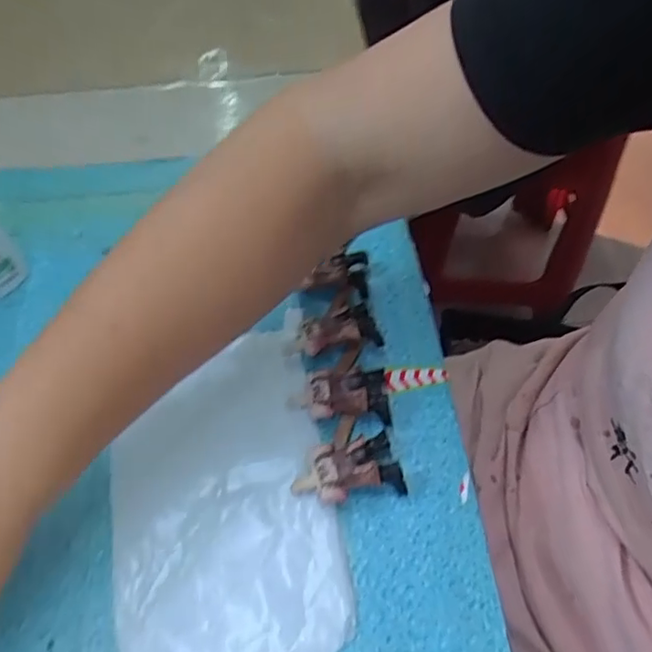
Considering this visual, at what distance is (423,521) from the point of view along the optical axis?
0.332 meters

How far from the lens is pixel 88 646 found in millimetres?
292

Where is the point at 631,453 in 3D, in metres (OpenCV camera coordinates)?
(0.153, 0.064, 0.298)

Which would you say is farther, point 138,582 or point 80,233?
point 80,233

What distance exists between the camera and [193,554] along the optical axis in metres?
0.316

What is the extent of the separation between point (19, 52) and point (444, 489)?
73.4 cm

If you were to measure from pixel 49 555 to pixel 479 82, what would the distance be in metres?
0.316

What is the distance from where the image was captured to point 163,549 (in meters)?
0.318

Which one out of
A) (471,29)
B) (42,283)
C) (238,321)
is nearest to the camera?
(471,29)

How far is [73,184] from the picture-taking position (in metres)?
0.454

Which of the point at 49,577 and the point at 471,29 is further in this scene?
the point at 49,577

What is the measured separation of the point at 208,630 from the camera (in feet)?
0.964

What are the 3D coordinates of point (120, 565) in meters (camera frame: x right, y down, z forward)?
(-0.107, 0.124, 0.313)

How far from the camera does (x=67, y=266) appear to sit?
1.355ft

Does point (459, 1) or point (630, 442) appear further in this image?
point (630, 442)

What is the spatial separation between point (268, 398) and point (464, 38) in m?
0.224

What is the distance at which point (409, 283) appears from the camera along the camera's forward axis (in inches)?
16.66

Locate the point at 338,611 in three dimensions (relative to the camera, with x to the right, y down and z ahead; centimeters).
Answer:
(0.6, 14.4, 30.2)

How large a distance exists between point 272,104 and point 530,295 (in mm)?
976

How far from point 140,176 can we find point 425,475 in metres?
0.303

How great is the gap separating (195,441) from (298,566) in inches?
3.72

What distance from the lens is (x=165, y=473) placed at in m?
0.343

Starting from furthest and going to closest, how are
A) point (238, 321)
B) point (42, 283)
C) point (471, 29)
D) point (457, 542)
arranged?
1. point (42, 283)
2. point (457, 542)
3. point (238, 321)
4. point (471, 29)
